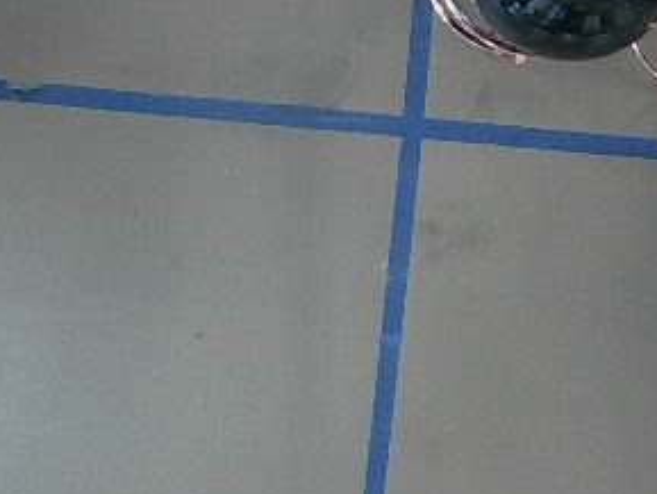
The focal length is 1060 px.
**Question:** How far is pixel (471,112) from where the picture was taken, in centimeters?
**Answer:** That's 49.2 centimeters.

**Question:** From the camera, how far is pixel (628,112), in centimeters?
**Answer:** It's 48.9 centimeters away.

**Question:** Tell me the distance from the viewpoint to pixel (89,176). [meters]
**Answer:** 0.504 meters, roughly.

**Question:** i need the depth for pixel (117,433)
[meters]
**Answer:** The camera is 0.527 meters from pixel (117,433).

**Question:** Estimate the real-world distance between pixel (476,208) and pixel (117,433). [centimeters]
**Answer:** 20.4 centimeters

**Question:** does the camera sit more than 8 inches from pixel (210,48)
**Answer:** yes

